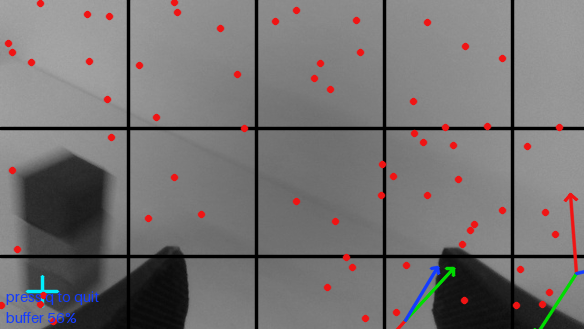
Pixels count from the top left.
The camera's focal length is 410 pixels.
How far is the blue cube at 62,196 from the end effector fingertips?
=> 10.8 inches
